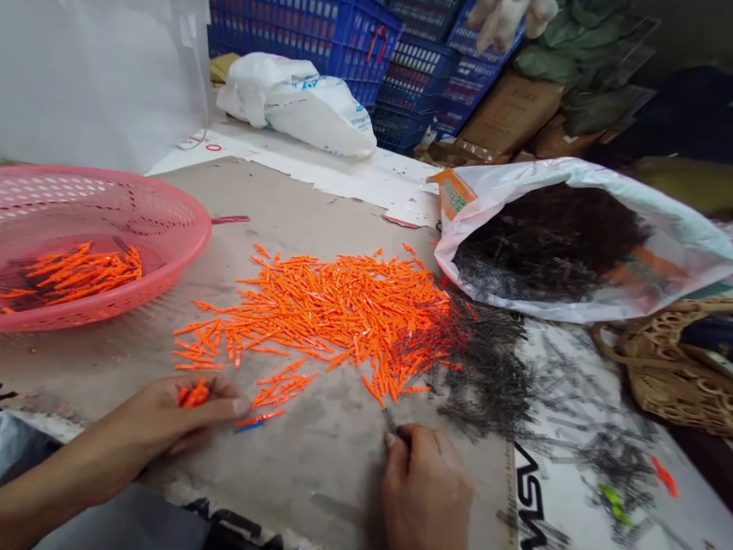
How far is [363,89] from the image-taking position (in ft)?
4.205

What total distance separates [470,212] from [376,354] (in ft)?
0.984

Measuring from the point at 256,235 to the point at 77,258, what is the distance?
242 mm

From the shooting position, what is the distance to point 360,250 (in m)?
0.524

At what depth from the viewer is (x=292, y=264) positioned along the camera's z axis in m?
0.443

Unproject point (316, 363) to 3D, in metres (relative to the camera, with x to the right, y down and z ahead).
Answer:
(-0.064, 0.146, 0.339)

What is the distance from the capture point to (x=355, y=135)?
73.3cm

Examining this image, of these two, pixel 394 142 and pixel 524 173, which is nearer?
pixel 524 173

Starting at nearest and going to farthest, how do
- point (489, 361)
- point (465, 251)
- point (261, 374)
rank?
point (261, 374) → point (489, 361) → point (465, 251)

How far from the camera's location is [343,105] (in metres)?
0.736

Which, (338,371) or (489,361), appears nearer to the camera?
(338,371)

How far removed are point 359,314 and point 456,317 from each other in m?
0.159

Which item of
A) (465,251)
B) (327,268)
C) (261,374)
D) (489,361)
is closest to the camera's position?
(261,374)

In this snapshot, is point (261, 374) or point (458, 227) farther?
point (458, 227)

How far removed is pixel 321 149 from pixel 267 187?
0.414 meters

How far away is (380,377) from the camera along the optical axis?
35.0cm

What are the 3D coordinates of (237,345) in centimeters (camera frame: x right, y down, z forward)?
(-15.8, 11.3, 32.3)

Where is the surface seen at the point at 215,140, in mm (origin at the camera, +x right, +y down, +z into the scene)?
(-425, -504, 713)

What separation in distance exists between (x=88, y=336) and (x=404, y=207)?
26.80 inches

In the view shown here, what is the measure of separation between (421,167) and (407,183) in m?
0.297

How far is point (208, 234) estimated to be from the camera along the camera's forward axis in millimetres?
311

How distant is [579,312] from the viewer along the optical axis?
485 mm

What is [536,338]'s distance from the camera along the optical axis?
48.2 cm
